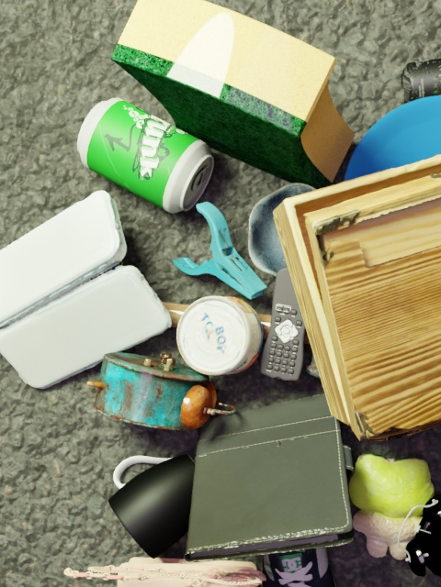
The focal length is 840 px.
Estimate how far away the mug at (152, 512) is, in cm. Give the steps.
Opposite edges: (152, 457), (152, 557)
Real size ≈ 11.2 cm
Apparent size = 557 − 457 = 100 px
Depth = focal length × real size / apparent size = 840 × 11.2 / 100 = 94.1 cm
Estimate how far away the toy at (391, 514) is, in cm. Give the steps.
Opposite edges: (398, 459), (398, 560)
Real size ≈ 10.9 cm
Apparent size = 560 − 459 = 101 px
Depth = focal length × real size / apparent size = 840 × 10.9 / 101 = 90.7 cm
